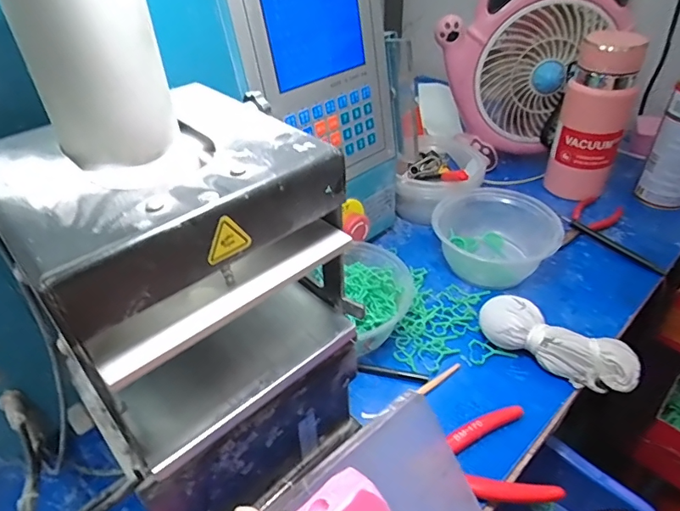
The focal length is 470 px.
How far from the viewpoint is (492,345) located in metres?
0.451

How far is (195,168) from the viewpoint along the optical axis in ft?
0.718

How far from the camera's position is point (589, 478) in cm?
42.8

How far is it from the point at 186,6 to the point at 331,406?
29.9 cm

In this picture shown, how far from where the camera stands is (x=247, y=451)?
29.5cm

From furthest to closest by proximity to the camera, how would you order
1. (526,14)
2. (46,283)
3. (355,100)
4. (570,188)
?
(570,188) → (526,14) → (355,100) → (46,283)

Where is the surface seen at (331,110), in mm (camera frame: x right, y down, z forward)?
(-8, -140, 458)

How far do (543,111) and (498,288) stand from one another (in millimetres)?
296

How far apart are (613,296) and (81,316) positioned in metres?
0.515

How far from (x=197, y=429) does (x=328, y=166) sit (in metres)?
0.151

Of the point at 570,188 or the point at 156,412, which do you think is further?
the point at 570,188

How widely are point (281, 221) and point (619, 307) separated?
426 mm

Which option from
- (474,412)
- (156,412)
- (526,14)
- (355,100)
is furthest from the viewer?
(526,14)

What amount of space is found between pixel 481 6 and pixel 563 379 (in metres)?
0.511

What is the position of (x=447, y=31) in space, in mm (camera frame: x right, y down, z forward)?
(140, -292, 617)

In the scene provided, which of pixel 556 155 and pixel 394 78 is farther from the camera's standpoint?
pixel 556 155

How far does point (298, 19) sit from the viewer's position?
40.6 centimetres

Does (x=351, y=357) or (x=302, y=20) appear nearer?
(x=351, y=357)

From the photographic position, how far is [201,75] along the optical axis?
1.101 feet

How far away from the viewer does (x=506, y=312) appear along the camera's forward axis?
437 millimetres

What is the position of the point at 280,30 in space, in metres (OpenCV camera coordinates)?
(-0.050, -0.189, 0.398)

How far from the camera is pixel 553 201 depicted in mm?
646

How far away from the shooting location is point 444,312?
49.1cm
